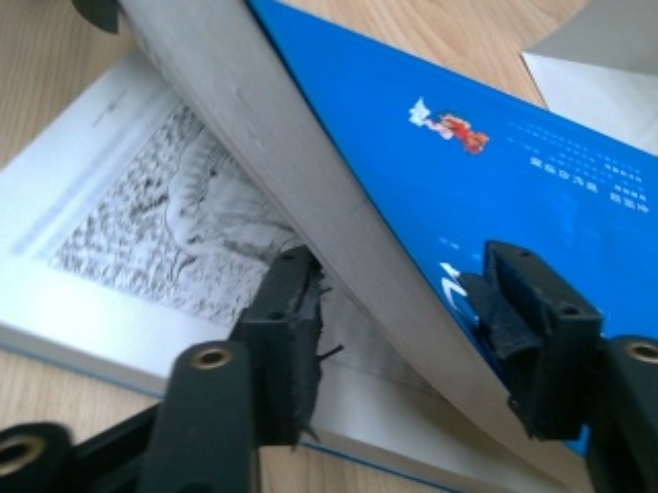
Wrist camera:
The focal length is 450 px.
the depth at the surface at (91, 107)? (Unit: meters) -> The depth is 0.179 m.
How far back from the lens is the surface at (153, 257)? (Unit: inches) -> 5.9 in.
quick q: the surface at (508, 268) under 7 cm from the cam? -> No.
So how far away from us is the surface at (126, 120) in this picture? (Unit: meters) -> Depth: 0.180 m.
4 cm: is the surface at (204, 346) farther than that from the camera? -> Yes.
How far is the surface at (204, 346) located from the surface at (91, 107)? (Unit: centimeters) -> Close to 14.6 cm.
